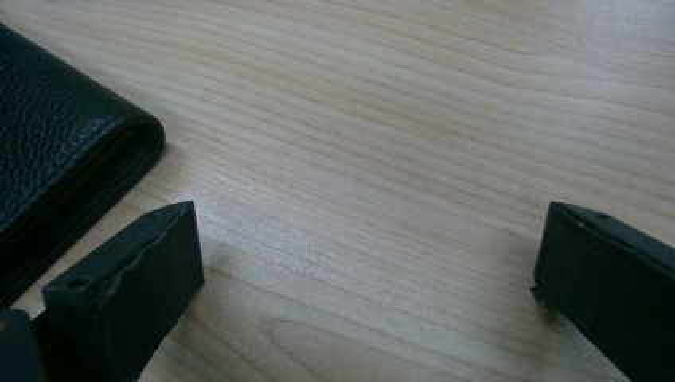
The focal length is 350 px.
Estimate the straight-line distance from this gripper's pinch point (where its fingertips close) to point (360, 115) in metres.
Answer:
0.03

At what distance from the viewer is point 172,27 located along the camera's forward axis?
0.465 ft

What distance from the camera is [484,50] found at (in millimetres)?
134

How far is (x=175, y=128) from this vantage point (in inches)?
4.67

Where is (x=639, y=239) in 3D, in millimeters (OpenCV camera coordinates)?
(57, 9, 64)

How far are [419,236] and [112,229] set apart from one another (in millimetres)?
91

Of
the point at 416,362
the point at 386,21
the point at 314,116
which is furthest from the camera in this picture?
the point at 386,21

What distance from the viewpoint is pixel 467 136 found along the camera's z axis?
0.382 ft

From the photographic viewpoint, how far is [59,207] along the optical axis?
99 mm

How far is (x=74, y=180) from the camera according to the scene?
9.1 centimetres

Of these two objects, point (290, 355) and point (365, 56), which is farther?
point (365, 56)

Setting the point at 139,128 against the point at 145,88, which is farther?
the point at 145,88

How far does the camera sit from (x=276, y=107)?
0.12 meters

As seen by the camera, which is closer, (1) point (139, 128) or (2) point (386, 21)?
(1) point (139, 128)

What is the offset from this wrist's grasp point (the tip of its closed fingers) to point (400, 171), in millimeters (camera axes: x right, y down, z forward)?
(11, -13, -2)

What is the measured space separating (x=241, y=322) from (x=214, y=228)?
0.03 m

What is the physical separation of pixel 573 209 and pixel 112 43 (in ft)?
0.55

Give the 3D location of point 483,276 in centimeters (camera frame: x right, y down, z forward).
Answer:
(4.0, 2.4, 9.5)

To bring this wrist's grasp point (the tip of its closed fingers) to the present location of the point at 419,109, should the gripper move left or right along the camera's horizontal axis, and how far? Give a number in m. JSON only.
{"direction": "right", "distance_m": 0.020}

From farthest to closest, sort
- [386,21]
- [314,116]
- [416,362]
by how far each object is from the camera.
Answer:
1. [386,21]
2. [314,116]
3. [416,362]

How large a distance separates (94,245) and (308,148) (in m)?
0.07

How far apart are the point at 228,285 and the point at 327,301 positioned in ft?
0.09

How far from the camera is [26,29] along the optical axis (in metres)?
0.14

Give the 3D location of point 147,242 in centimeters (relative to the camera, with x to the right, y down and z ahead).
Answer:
(-3.5, 1.0, 6.4)

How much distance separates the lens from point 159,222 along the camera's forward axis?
7.0 centimetres

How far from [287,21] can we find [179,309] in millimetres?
119

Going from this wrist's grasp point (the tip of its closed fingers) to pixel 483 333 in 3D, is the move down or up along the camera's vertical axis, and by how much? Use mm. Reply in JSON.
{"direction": "down", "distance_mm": 30}
